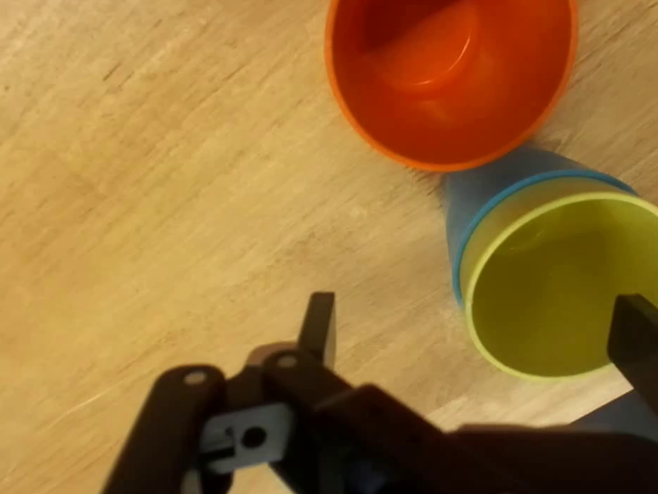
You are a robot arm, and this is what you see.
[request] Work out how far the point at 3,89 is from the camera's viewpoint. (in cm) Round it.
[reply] 25cm
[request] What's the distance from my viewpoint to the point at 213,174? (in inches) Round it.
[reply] 10in
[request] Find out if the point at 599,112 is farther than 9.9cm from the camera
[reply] yes
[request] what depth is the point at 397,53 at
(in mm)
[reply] 231mm
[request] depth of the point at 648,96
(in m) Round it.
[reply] 0.24m
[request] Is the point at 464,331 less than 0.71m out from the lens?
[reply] yes
